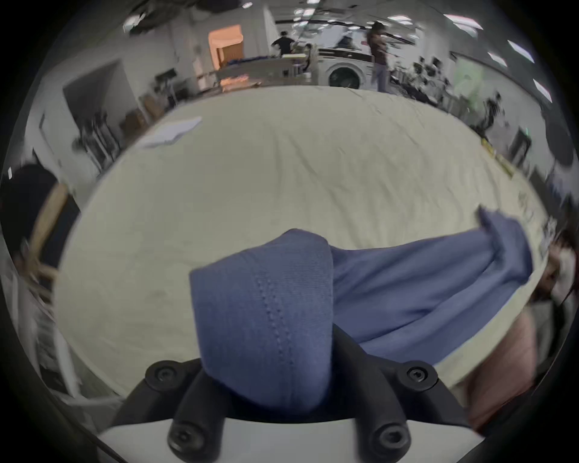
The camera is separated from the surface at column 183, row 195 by 23.8 centimetres.
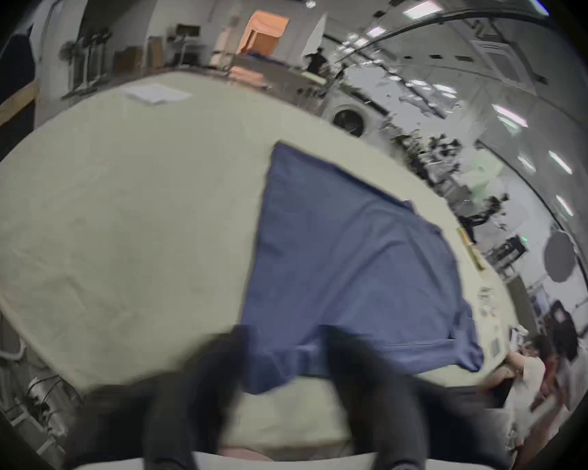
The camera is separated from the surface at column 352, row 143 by 73.9 centimetres.
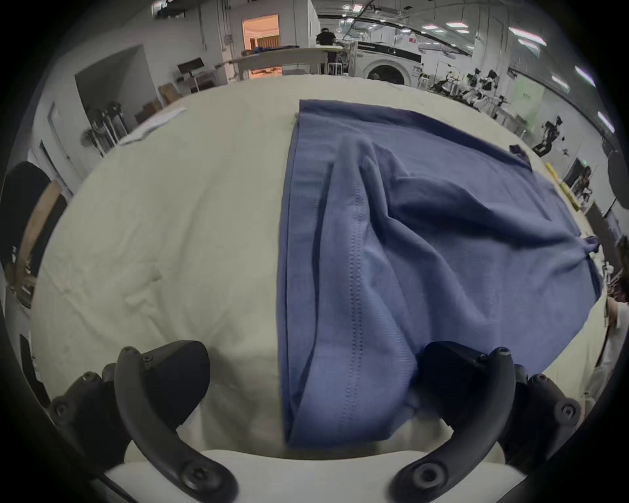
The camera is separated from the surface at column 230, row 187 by 13.1 centimetres.
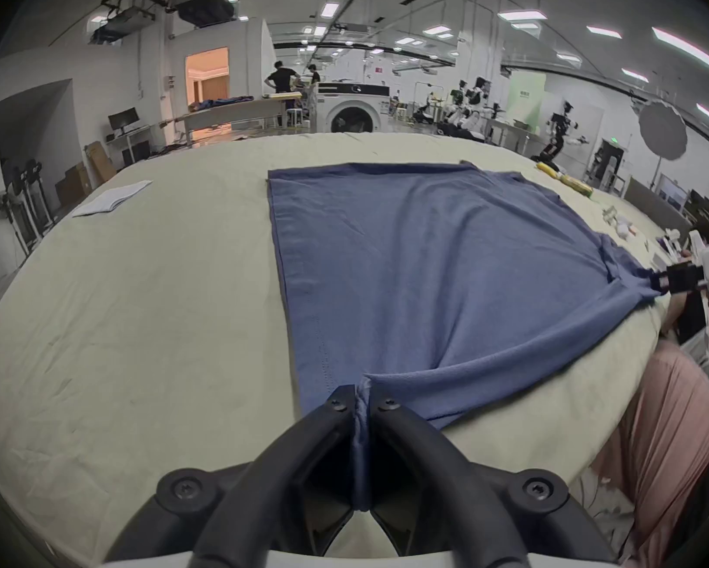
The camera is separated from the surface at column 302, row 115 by 470.6 centimetres.
